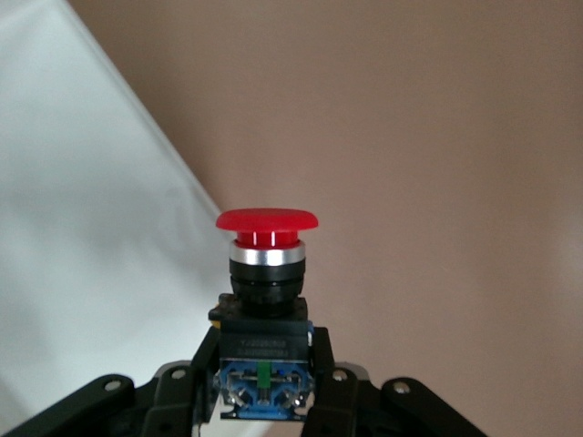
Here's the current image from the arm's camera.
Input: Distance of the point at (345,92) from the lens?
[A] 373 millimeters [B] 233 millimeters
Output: [A] 373 millimeters
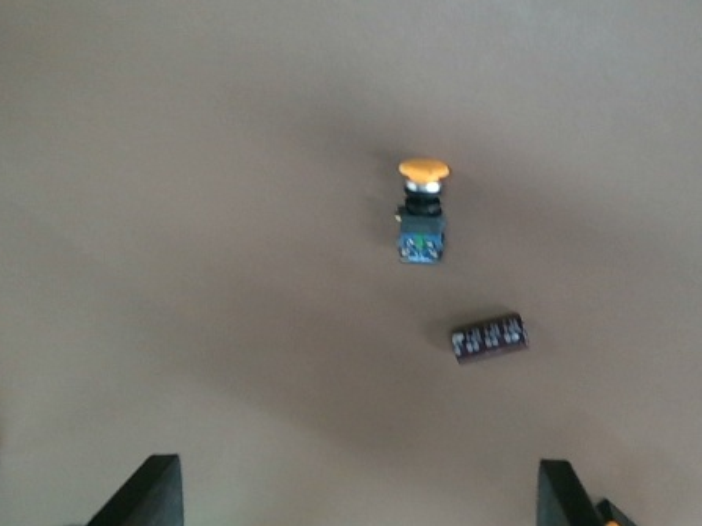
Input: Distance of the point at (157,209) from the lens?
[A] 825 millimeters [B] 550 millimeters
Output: [B] 550 millimeters
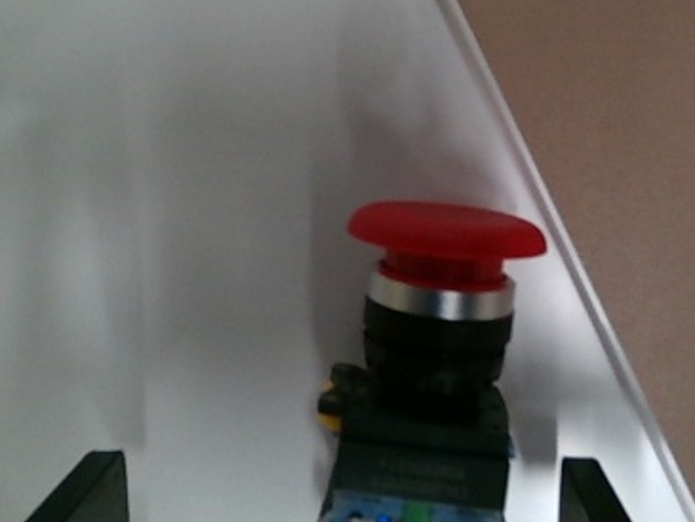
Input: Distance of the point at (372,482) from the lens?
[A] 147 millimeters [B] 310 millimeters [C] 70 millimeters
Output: [A] 147 millimeters
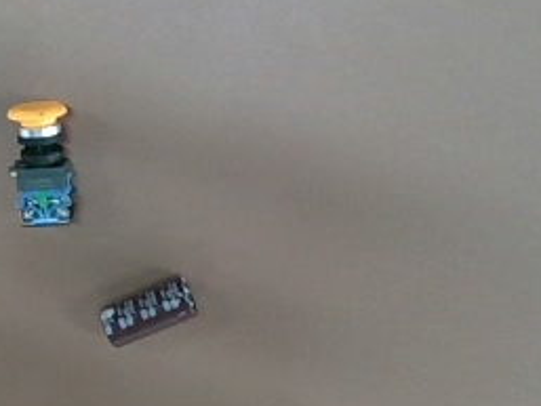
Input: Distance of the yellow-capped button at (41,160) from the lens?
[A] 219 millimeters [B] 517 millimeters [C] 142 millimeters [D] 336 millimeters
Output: [B] 517 millimeters
